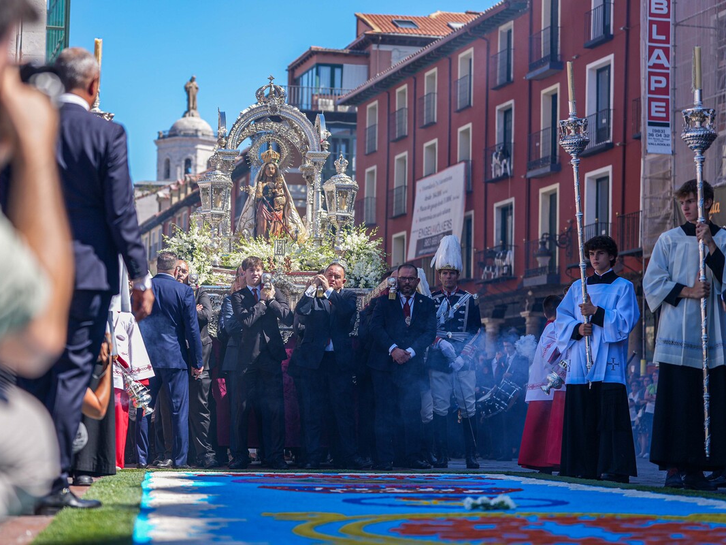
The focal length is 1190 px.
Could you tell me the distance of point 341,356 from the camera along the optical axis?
12131 mm

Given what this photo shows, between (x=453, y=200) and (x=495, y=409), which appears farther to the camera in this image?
(x=453, y=200)

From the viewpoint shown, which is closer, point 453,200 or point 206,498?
point 206,498

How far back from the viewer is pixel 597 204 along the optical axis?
113 feet

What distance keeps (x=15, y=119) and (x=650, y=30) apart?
83.0ft

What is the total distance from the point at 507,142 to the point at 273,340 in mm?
29635

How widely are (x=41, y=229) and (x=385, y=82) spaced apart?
48746 millimetres

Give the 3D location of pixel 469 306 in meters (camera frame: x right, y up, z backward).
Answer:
(1.16, -0.37, -12.96)

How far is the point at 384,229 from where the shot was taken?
49.2 metres

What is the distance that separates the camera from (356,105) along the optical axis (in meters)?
53.7

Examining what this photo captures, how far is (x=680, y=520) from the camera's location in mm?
5478

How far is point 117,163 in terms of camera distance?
5623 mm

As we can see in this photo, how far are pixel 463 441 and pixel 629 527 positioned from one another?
9.08 meters

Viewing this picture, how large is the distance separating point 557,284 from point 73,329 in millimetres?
31125

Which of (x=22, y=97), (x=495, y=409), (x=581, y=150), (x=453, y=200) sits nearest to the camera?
(x=22, y=97)

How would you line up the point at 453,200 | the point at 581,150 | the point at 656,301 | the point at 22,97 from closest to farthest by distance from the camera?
the point at 22,97 → the point at 656,301 → the point at 581,150 → the point at 453,200

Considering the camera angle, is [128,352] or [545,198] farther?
[545,198]

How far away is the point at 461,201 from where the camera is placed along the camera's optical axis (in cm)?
4057

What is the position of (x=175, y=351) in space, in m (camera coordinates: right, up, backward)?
(-1.77, -0.75, -11.25)

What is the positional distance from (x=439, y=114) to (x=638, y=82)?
1441 cm

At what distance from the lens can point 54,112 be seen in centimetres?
239

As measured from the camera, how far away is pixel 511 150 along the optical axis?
39.9 meters

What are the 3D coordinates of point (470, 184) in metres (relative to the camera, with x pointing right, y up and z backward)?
(3.87, 3.17, -42.83)
